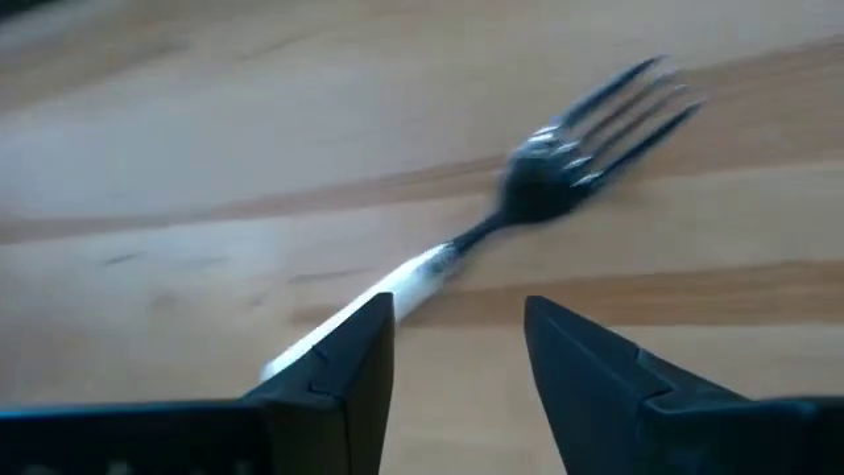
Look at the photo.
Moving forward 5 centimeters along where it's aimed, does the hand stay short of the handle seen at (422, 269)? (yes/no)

No.

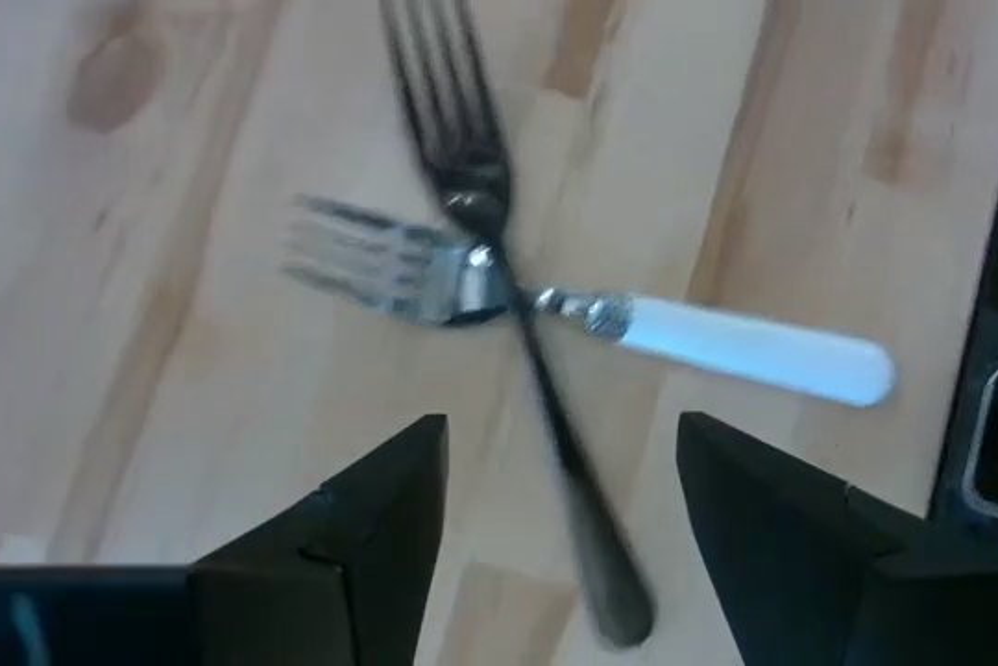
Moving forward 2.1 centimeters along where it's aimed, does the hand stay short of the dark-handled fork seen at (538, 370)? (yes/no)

Yes.

